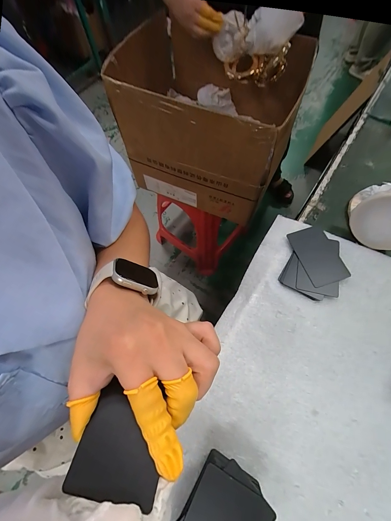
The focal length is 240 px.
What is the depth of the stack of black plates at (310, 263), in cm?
33.1
